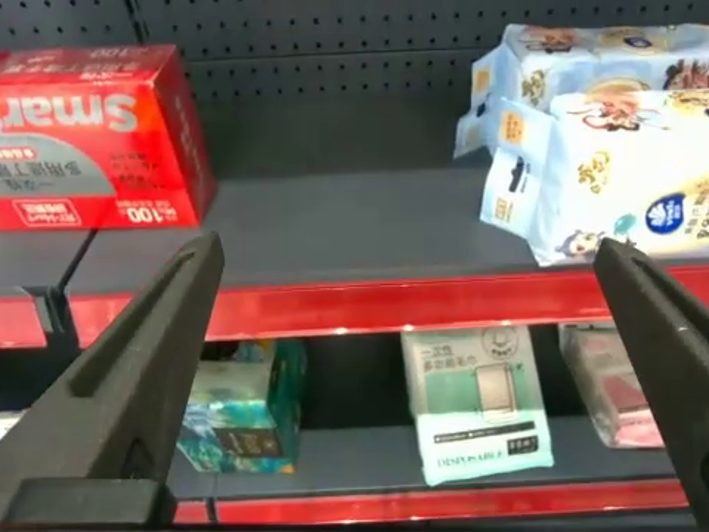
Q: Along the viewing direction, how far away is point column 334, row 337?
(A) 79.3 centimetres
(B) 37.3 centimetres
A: A
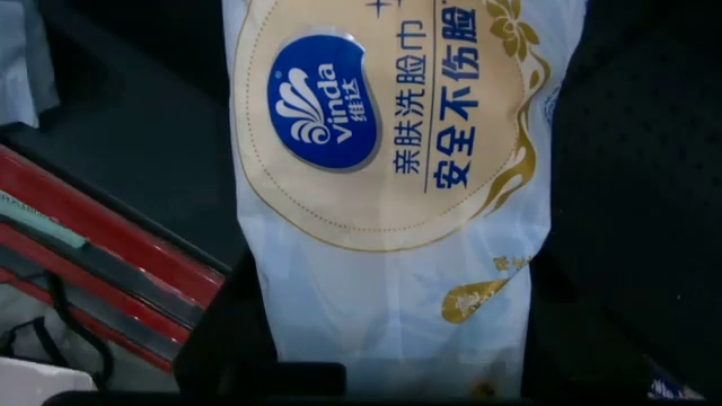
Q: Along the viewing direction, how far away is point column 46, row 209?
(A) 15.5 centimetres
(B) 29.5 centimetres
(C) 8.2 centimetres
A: B
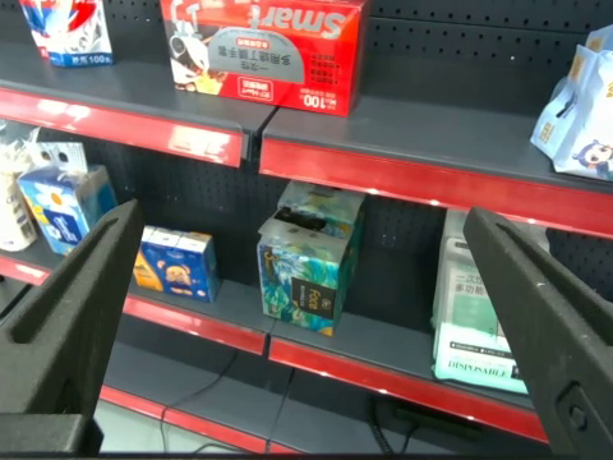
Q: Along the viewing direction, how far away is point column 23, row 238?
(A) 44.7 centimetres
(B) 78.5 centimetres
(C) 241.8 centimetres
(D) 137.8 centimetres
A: B
